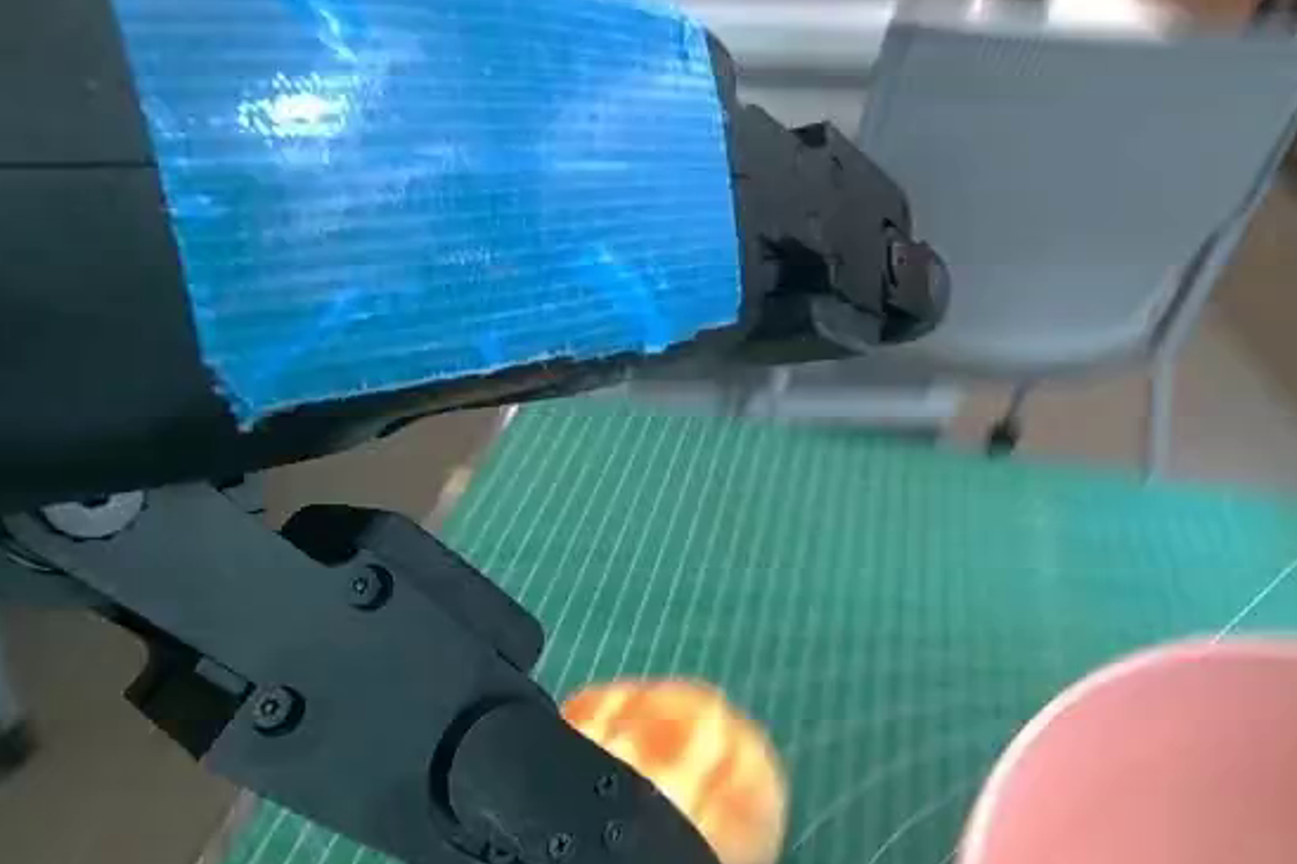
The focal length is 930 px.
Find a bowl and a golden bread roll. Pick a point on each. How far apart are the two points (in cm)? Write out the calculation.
Bowl: pixel (1295, 789), depth ≈ 25.6 cm
Golden bread roll: pixel (668, 727), depth ≈ 27.1 cm
Gap across the image ≈ 17.6 cm
Depth gap = 27.1 − 25.6 = 1.5 cm
Straight-line distance = √(gap across the image² + depth gap²) = √(17.6² + 1.5²) = 17.7 cm
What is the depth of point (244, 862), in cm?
27.7
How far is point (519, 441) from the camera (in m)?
0.45
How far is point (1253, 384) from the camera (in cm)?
179.3
